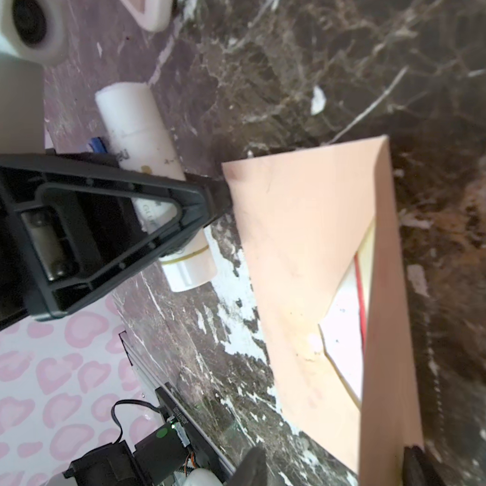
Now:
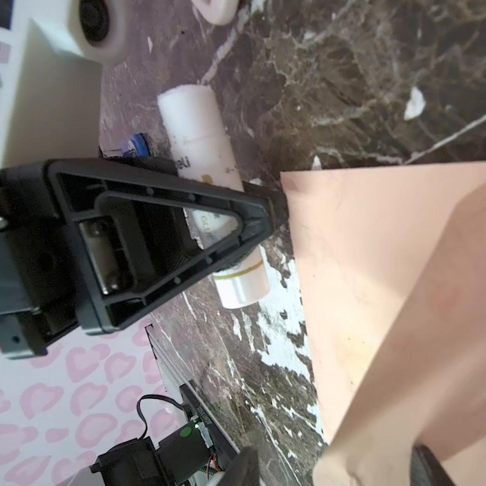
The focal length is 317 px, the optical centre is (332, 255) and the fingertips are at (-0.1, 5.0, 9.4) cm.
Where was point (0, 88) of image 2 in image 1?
out of view
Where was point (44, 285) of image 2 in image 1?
out of view
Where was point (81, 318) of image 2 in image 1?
[29, 305]
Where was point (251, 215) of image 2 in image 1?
[189, 202]
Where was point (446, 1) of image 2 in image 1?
[329, 13]
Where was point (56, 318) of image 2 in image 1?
[3, 306]
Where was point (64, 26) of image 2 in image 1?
out of view
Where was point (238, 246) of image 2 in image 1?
[179, 230]
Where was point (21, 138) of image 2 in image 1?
out of view
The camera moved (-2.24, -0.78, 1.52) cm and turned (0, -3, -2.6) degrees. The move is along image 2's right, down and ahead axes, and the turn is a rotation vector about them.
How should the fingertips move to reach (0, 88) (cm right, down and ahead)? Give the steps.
Match in image 1: out of view, so can't triangulate
Depth ≈ 12.2 cm
Right of the camera ≈ -12.8 cm
Down from the camera ≈ -6.0 cm
From the fingertips = (right, down, depth) − fingertips = (-12.8, -6.0, 12.2) − (-0.1, 5.0, 9.4) = (-12.7, -11.0, 2.8) cm
Is that point where the fingertips would close? no
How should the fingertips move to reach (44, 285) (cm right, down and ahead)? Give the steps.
Match in image 1: out of view, so can't triangulate
Depth ≈ 11.5 cm
Right of the camera = (x − centre x) × depth / focal length = (44 − 332) × 11.5 / 317 = -10.4 cm
Down from the camera = (y − centre y) × depth / focal length = (285 − 255) × 11.5 / 317 = 1.1 cm
From the fingertips = (right, down, depth) − fingertips = (-10.4, 1.1, 11.5) − (-0.1, 5.0, 9.4) = (-10.3, -3.9, 2.1) cm
Is that point where the fingertips would close? no
